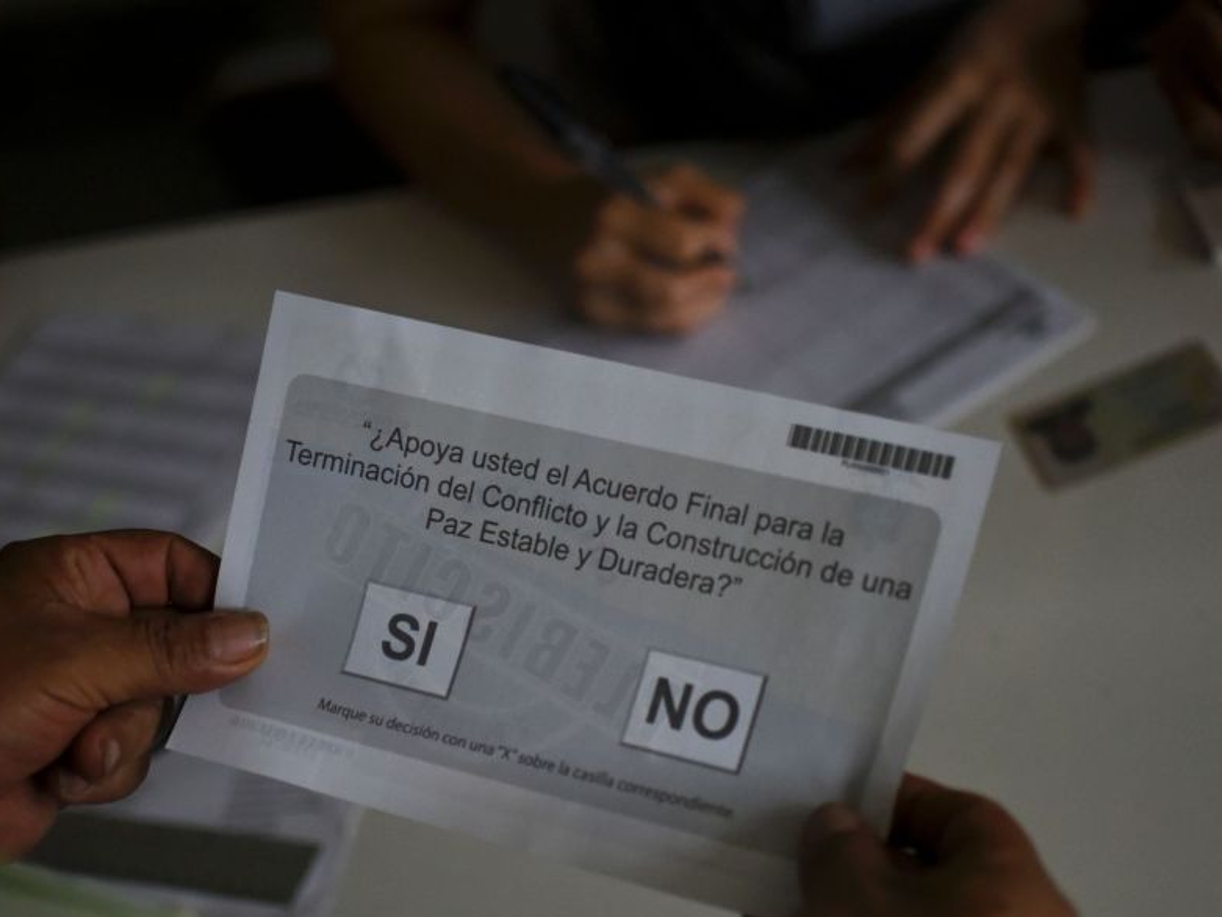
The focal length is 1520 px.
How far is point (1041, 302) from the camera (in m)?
0.597
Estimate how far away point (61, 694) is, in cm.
40.3
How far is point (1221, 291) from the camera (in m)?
0.585
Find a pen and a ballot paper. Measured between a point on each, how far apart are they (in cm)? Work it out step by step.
Pen: at (581, 140), depth ≈ 64.7 cm
Ballot paper: at (579, 600), depth ≈ 40.0 cm
Gap in the image plane ≈ 19.4 cm
Depth gap = 64.7 - 40.0 = 24.7 cm
Distance = √(gap in the image plane² + depth gap²) = √(19.4² + 24.7²) = 31.4 cm
